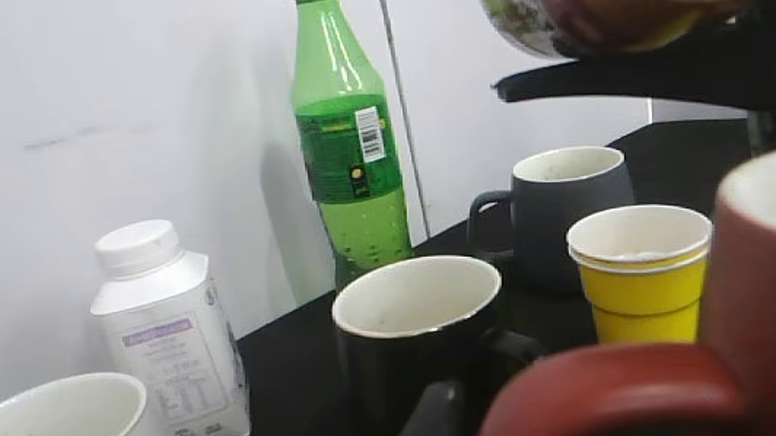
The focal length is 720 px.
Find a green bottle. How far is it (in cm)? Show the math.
Location: (343, 136)
Endpoints: (298, 131), (388, 112)
Size in pixels = √((388 − 298)² + (131 − 112)²) = 92 px
Actual size ≈ 5.8 cm
Depth = focal length × actual size ÷ size in pixels = 720 × 5.8 ÷ 92 = 45.4 cm
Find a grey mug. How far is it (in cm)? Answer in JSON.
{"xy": [562, 209], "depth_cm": 46.4}
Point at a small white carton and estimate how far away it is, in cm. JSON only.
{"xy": [168, 333], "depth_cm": 36.3}
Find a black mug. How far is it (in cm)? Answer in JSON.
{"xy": [425, 340], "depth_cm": 30.0}
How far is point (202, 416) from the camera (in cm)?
37.8
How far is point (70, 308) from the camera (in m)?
0.43
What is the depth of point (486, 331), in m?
0.31
